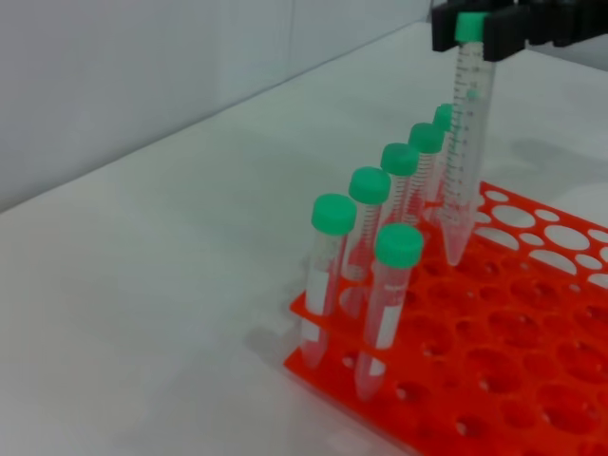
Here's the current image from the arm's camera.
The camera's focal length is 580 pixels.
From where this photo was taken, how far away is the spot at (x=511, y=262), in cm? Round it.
37
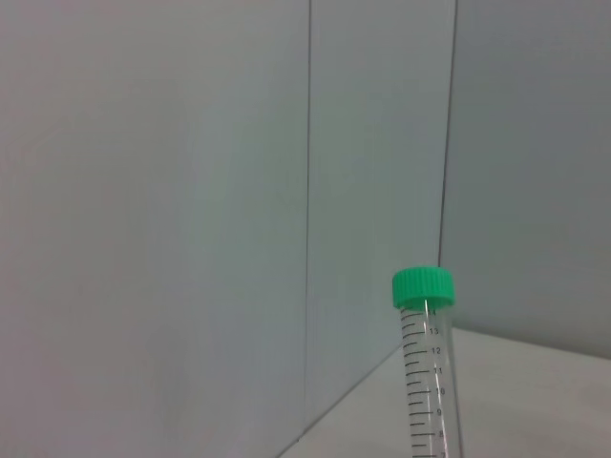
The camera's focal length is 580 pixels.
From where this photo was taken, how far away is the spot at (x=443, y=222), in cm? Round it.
89
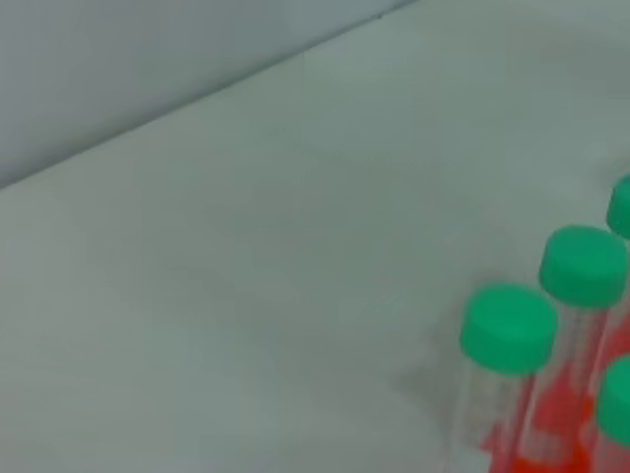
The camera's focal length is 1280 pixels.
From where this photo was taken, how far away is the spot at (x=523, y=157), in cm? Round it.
58
